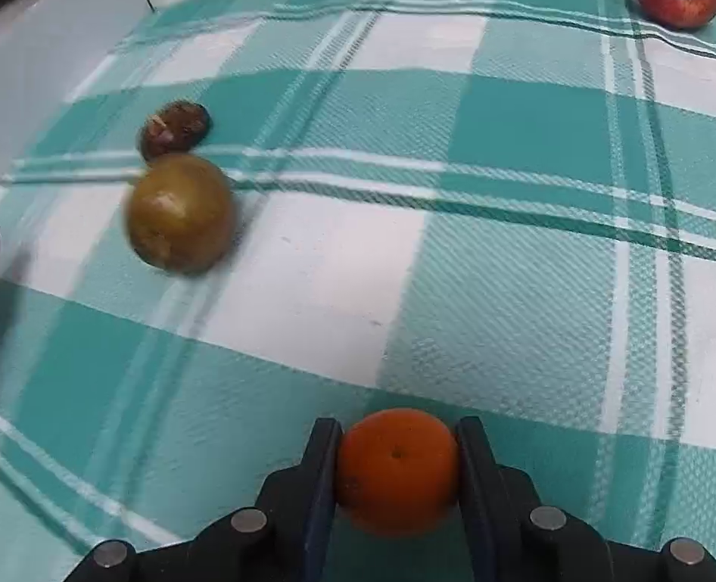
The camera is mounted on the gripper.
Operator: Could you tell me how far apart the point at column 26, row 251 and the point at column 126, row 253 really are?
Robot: About 0.104 metres.
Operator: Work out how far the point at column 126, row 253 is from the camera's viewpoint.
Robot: 0.214 metres from the camera.
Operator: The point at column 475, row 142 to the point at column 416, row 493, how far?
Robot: Close to 0.158 metres.
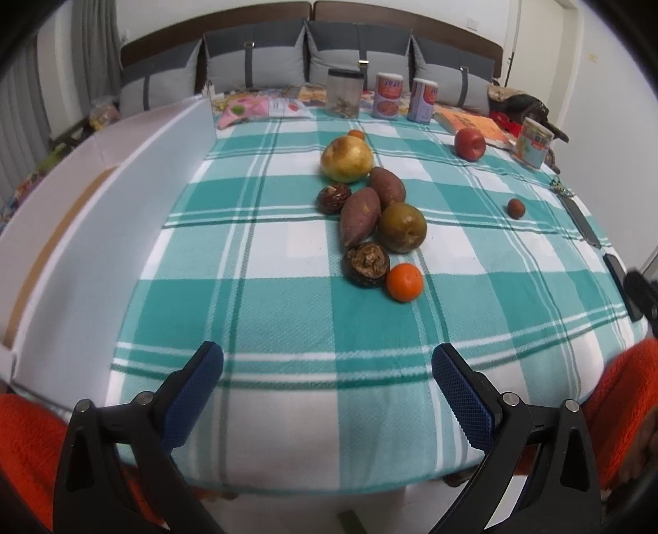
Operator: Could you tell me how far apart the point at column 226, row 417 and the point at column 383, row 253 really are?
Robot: About 0.184 metres.
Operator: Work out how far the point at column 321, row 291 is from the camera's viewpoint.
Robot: 0.218 metres from the camera.
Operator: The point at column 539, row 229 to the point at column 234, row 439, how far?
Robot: Close to 0.478 metres.
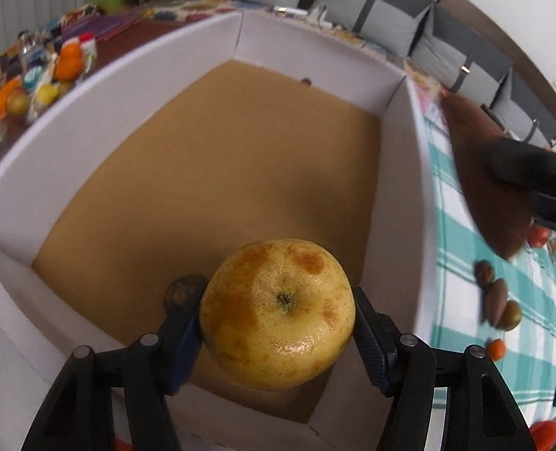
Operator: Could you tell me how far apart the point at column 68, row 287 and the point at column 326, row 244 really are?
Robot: About 0.248 metres.
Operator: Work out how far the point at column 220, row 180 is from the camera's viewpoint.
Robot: 0.245 metres from the camera.
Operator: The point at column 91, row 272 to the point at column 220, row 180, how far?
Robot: Close to 0.154 metres.
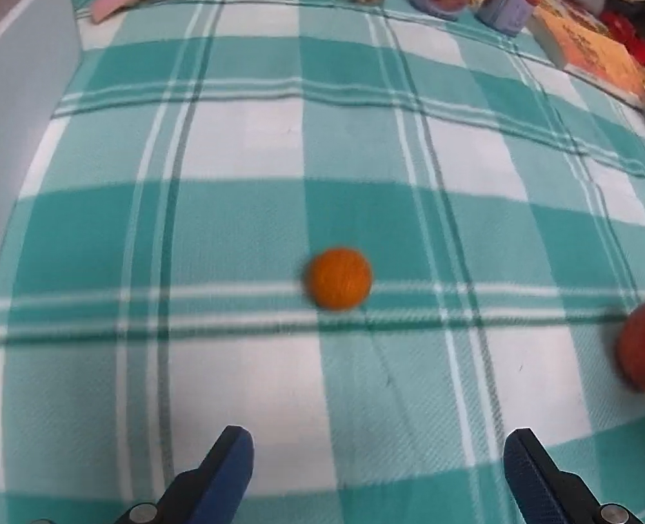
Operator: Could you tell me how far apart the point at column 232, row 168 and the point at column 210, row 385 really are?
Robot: About 0.132 metres.
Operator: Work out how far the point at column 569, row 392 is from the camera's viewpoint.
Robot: 0.207 metres from the camera.
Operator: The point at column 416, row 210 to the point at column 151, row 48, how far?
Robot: Close to 0.275 metres.
